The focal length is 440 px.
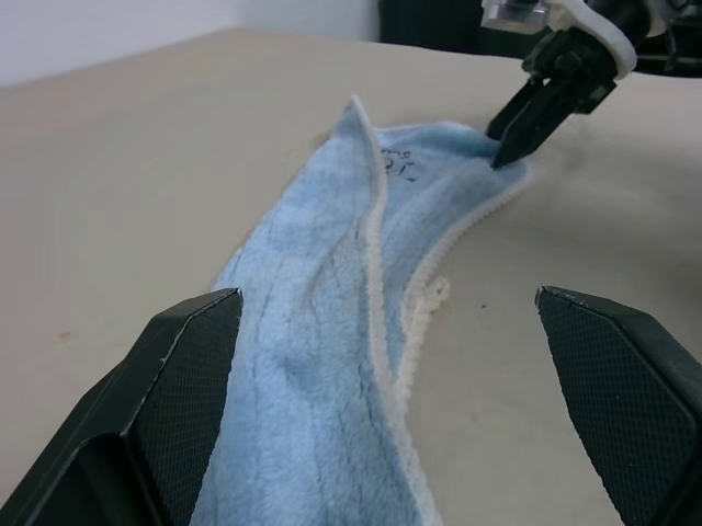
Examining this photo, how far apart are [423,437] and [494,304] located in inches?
3.21

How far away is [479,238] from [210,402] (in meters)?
0.200

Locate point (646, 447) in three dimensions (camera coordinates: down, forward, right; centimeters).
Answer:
(2.8, 6.5, 4.5)

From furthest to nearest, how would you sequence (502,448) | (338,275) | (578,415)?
(338,275), (502,448), (578,415)

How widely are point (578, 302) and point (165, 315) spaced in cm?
7.9

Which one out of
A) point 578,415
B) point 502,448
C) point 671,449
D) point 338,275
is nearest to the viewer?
point 671,449

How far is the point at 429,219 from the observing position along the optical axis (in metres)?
0.256

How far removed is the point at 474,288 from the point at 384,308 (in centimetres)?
5.1

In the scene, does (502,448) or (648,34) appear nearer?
(502,448)

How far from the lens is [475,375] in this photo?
17.7 centimetres

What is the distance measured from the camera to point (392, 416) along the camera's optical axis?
15.2 cm

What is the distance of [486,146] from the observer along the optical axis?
0.325 m

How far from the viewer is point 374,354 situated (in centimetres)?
17.2

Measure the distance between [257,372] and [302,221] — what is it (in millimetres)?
115

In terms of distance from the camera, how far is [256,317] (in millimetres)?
195

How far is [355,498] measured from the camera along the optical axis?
133 millimetres

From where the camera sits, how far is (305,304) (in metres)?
0.200

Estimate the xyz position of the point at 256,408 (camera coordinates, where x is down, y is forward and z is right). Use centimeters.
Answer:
(5.2, 15.7, -3.5)

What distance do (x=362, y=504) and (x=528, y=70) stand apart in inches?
11.50

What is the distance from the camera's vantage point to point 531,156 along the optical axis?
33.6 cm

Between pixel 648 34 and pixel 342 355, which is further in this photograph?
pixel 648 34

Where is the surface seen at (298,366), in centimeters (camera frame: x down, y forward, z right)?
(4.1, 17.4, -2.1)

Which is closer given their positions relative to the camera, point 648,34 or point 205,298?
point 205,298
